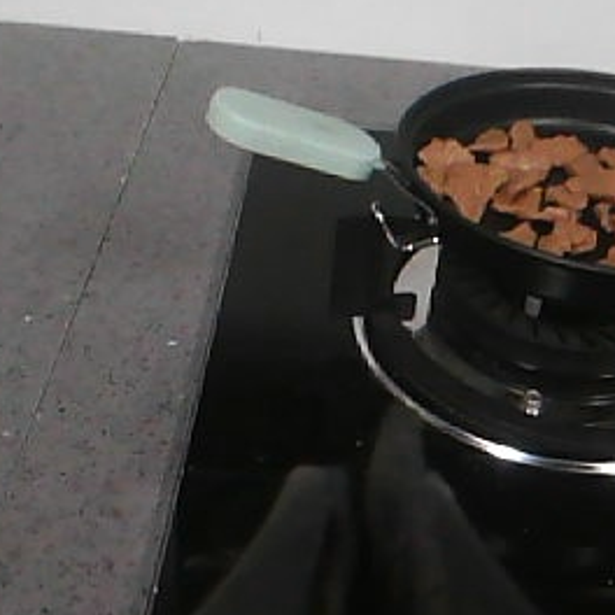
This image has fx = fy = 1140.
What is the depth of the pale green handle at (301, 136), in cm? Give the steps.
Actual size ≈ 6.5 cm
Opposite edges: (207, 108), (383, 161)
Size in pixels = √((383 - 207)² + (161 - 108)²) = 184 px
Distance from the camera = focal length × actual size / size in pixels = 1140 × 6.5 / 184 = 40.3 cm
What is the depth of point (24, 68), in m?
0.663
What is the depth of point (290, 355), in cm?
47.4
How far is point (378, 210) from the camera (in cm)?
44.6
